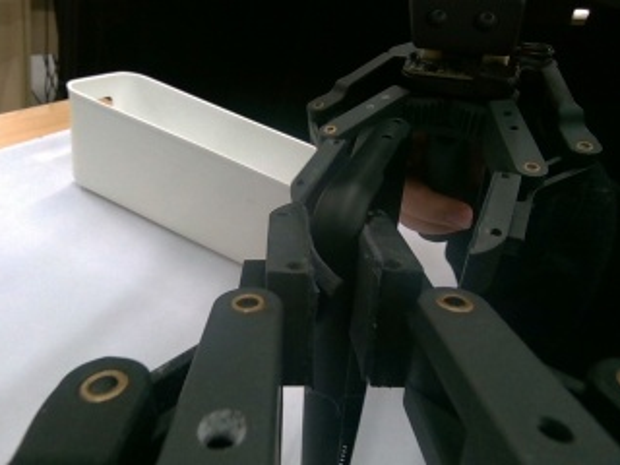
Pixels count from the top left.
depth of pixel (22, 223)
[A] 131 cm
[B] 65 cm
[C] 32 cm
[C]
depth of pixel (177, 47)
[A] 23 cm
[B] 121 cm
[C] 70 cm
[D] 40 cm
[B]
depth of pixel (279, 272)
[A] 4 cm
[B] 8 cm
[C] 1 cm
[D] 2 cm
[B]
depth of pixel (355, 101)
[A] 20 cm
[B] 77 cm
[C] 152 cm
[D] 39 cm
[A]
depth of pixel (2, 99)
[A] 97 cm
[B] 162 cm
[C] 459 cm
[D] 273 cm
[B]
